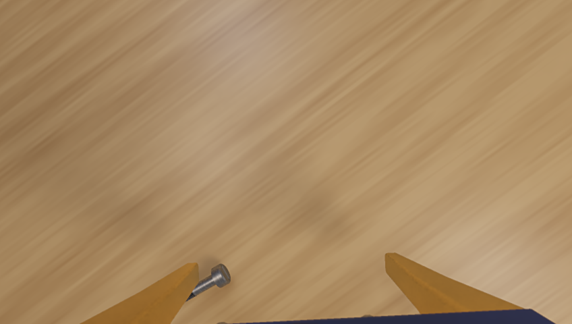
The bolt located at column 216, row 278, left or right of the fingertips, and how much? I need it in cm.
Left 4 cm

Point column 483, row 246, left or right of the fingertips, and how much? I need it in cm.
Right 10 cm

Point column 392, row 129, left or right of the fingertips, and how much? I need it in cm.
Right 5 cm

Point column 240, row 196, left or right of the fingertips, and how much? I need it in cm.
Left 3 cm

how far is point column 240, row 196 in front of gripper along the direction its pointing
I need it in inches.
1 in

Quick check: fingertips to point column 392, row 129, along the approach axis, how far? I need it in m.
0.03 m

